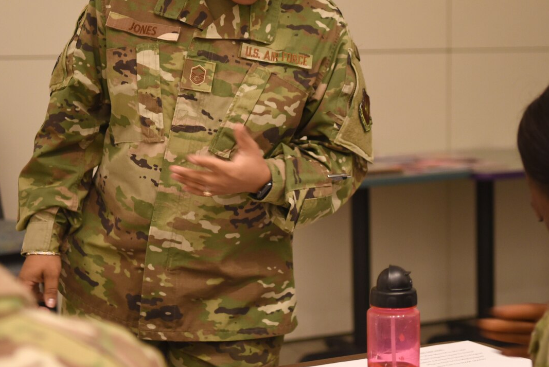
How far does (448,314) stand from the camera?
451cm

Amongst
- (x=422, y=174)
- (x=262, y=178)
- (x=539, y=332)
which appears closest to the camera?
(x=539, y=332)

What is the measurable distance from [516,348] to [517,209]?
110 inches

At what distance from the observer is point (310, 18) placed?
1914 mm

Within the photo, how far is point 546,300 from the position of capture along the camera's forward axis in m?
4.70

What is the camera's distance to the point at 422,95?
4.30 m

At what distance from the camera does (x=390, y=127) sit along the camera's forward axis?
4.26 metres

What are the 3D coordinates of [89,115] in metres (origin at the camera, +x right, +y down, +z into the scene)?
(-0.37, -0.14, 1.93)

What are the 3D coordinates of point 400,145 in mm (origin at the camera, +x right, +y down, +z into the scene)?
(570, -170, 4284)

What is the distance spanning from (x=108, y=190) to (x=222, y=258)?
0.27 m

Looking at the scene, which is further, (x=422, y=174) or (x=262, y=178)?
(x=422, y=174)

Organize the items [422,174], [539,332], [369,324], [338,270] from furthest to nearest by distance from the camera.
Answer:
[338,270], [422,174], [369,324], [539,332]

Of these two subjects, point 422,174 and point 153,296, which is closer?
point 153,296

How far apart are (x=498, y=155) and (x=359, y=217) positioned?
81 centimetres

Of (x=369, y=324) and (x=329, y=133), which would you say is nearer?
(x=369, y=324)

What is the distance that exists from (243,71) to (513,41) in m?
2.89

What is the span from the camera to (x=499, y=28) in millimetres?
4416

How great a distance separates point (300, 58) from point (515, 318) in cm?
73

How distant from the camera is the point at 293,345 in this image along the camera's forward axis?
4.18m

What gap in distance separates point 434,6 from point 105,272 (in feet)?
9.07

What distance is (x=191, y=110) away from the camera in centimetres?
184

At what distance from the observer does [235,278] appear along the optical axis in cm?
189

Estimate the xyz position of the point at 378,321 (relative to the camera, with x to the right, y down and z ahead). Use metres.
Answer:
(0.15, 0.19, 1.34)
